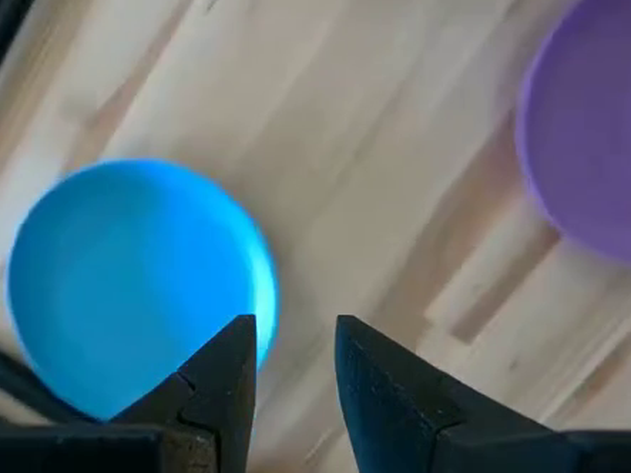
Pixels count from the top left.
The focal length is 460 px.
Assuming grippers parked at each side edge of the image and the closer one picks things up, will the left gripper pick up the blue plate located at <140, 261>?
yes
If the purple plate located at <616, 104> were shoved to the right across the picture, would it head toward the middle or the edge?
the edge
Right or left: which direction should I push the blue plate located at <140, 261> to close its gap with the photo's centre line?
right
